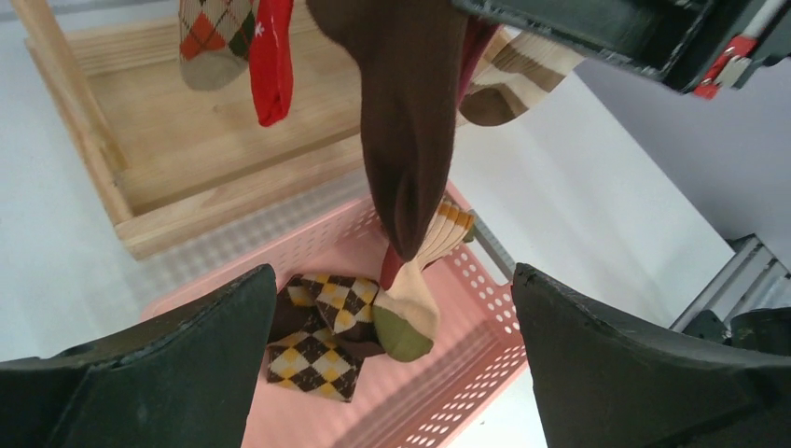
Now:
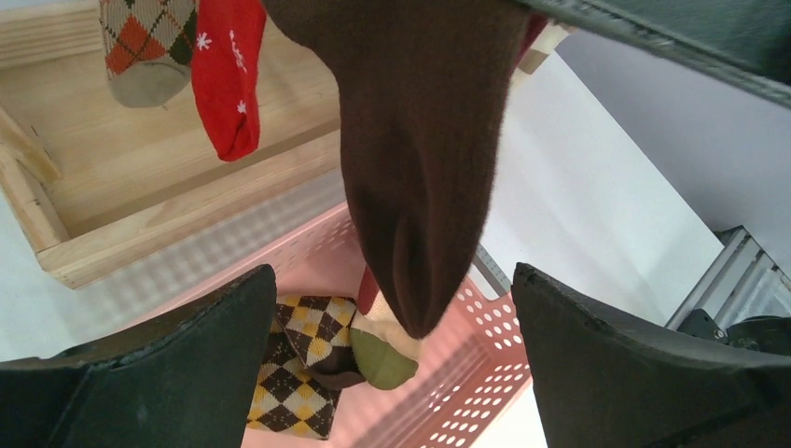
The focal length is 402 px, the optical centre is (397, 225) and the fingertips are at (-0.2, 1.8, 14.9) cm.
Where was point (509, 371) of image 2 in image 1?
[517, 351]
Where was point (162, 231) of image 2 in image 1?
[212, 213]
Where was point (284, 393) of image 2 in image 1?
[313, 356]
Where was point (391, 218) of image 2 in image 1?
[396, 176]
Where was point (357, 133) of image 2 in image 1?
[373, 108]
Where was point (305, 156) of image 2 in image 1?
[337, 153]
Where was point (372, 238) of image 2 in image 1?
[381, 191]
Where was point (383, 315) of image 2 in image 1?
[403, 294]
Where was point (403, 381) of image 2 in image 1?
[419, 355]
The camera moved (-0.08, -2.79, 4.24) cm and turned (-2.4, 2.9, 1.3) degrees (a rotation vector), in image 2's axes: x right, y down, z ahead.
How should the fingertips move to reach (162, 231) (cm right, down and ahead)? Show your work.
Match in image 1: (212, 213)
Lens distortion: small
Without the rotation = (212, 213) rotated by (2.4, -2.9, -1.3) degrees = (186, 200)
Shift in y = 200 − 231 = -31 px
Pixels from centre = 200 − 225 = -25 px
Depth = (focal length × move down − pixels from centre × move ahead) / shift = (402 × (-2.79) − (-25) × 4.24) / (-31) = (-1121.58 − (-106)) / (-31) = -1015.58 / (-31) = 32.8 cm
Right of the camera = (x − centre x) × depth / focal length = (162 − 397) × 32.8 / 402 = -19.2 cm
Down from the camera = (y − centre y) × depth / focal length = (231 − 225) × 32.8 / 402 = 0.5 cm
Offset = (right, down, depth) − fingertips = (-19.2, 0.5, 32.8) − (-0.2, 1.8, 14.9) = (-19.0, -1.3, 17.9) cm
Between the fingers? no
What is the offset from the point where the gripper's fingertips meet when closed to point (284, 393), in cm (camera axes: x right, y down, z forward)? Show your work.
Match in image 1: (313, 356)
Lens distortion: small
Without the rotation = (313, 356) rotated by (2.4, -2.9, -1.3) degrees = (296, 341)
Shift in y = 341 − 393 = -52 px
Pixels from centre = 341 − 225 = 116 px
Depth = (focal length × move down − pixels from centre × move ahead) / shift = (402 × (-2.79) − 116 × 4.24) / (-52) = (-1121.58 − 491.84) / (-52) = -1613.42 / (-52) = 31.0 cm
Right of the camera = (x − centre x) × depth / focal length = (284 − 397) × 31.0 / 402 = -8.7 cm
Down from the camera = (y − centre y) × depth / focal length = (393 − 225) × 31.0 / 402 = 13.0 cm
Offset = (right, down, depth) − fingertips = (-8.7, 13.0, 31.0) − (-0.2, 1.8, 14.9) = (-8.5, 11.2, 16.1) cm
Between the fingers? no
